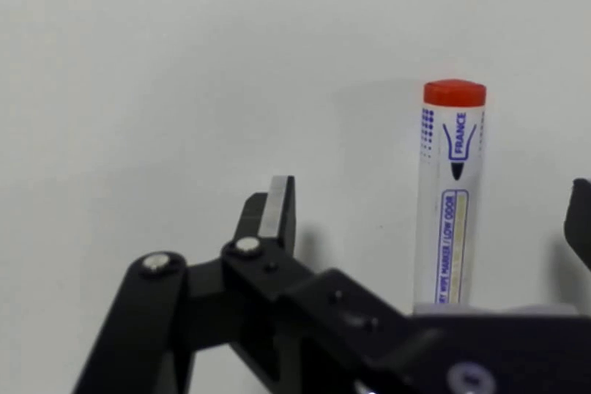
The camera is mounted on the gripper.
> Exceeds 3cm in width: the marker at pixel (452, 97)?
Nope.
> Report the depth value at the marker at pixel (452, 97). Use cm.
16.4
